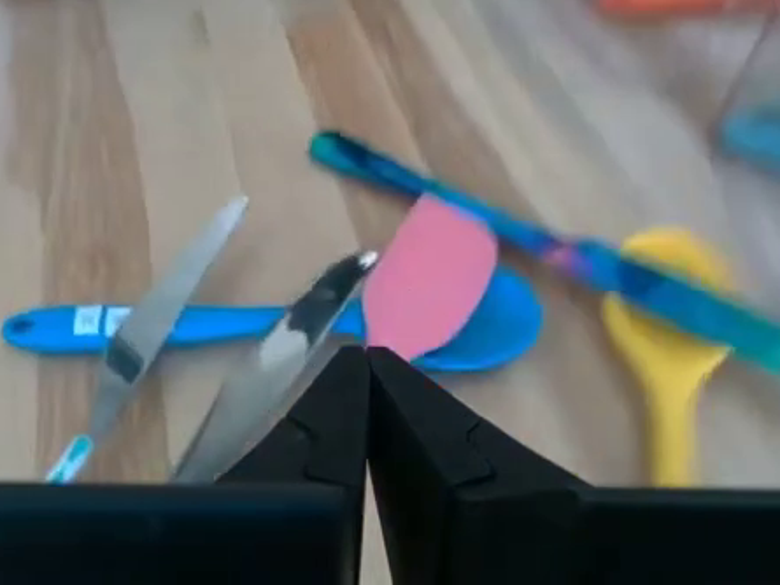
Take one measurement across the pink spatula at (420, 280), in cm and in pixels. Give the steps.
True span ≈ 3.8 cm
Edges: (382, 257), (471, 312)
Apparent span = √((471 - 382)² + (312 - 257)²) = 105 px
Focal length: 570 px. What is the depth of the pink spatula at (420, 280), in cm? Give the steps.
Distance from the camera = focal length × true span / apparent span = 570 × 3.8 / 105 = 20.6 cm
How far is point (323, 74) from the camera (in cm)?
30.7
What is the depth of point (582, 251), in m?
0.222
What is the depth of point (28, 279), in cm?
23.9
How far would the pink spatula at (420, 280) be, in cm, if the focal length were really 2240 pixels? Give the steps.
Distance from the camera = focal length × true span / apparent span = 2240 × 3.8 / 105 = 81.1 cm
